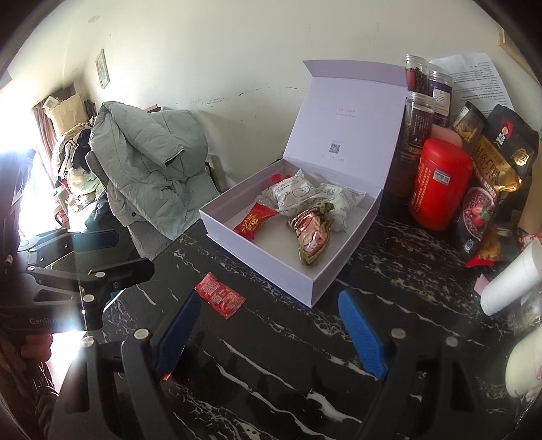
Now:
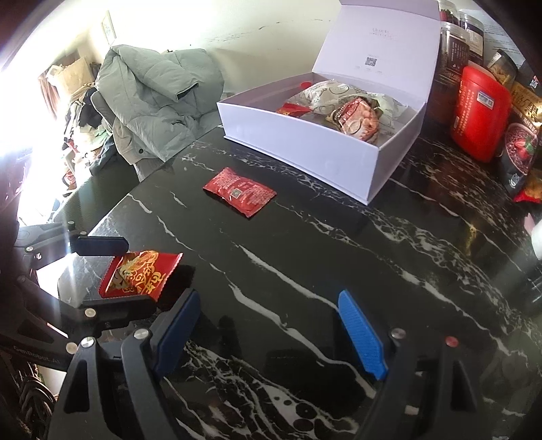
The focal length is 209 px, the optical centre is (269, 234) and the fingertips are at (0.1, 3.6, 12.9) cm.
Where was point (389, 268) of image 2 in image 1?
[321, 355]
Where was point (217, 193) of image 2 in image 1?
[204, 297]
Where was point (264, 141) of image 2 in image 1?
[237, 251]
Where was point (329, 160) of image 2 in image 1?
[282, 278]
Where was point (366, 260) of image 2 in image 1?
[305, 350]
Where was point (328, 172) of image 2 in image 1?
[283, 283]
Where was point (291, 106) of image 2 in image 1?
[261, 207]
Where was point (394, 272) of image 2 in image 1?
[324, 357]
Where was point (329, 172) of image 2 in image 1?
[284, 284]
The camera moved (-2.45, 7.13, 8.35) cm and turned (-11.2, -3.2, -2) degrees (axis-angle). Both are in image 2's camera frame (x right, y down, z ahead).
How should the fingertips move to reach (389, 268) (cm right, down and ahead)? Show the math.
Match in image 1: (321, 355)
Lens distortion: too large to triangulate
Estimated depth ≈ 13.8 cm
Right of the camera ≈ 9.2 cm
Down from the camera ≈ 2.6 cm
Offset = (right, down, depth) - fingertips = (9.2, 2.6, 13.8) - (0.1, 3.6, 12.9) = (9.1, -1.0, 0.9) cm
Between the fingers? no
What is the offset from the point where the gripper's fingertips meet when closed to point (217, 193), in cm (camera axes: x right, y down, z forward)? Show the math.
Match in image 1: (204, 297)
Lens distortion: too large to triangulate
Estimated depth ≈ 20.3 cm
Right of the camera ≈ -5.2 cm
Down from the camera ≈ -4.2 cm
Offset = (right, down, depth) - fingertips = (-5.2, -4.2, 20.3) - (0.1, 3.6, 12.9) = (-5.3, -7.8, 7.4) cm
Between the fingers? no
